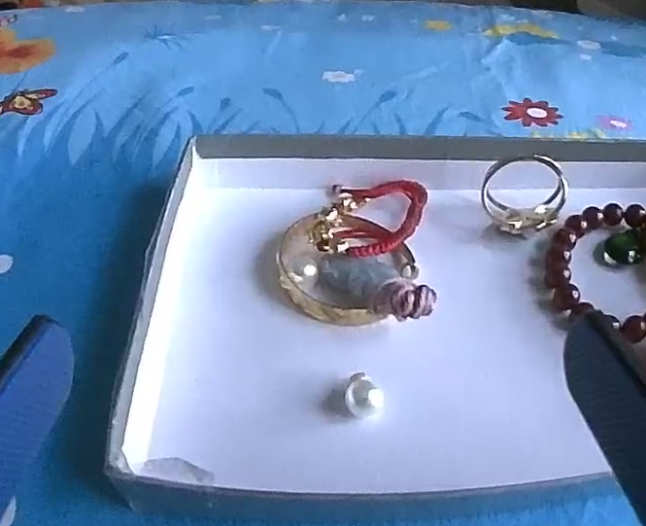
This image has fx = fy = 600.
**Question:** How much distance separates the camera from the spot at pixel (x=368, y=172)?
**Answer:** Looks like 29 cm.

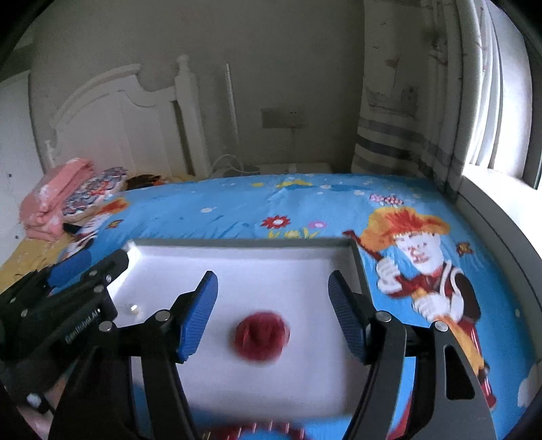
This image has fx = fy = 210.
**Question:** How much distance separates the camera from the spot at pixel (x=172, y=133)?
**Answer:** Looks like 82 cm.

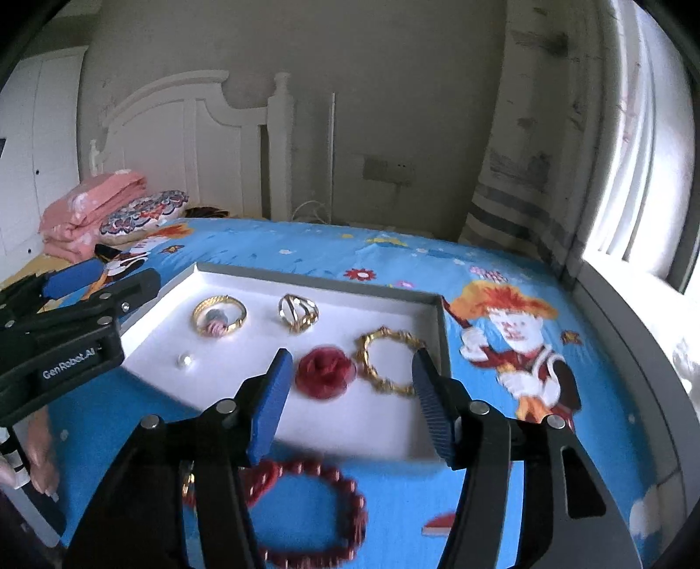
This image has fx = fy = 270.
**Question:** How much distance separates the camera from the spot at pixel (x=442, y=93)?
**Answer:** Looks like 68 cm.

